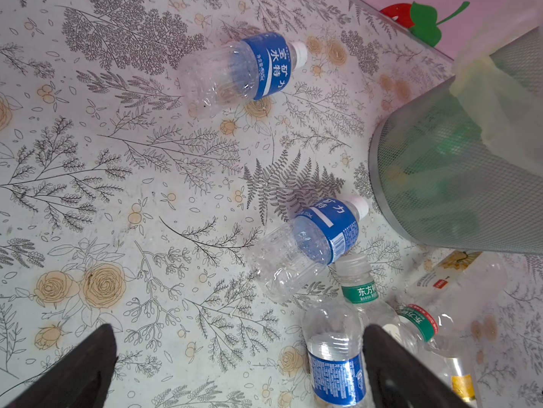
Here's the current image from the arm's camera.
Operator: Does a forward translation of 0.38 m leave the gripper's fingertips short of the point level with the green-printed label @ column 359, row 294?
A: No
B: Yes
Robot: A
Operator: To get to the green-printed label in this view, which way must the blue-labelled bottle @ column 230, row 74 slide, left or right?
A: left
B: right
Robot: B
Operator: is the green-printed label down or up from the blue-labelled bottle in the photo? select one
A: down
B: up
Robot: A
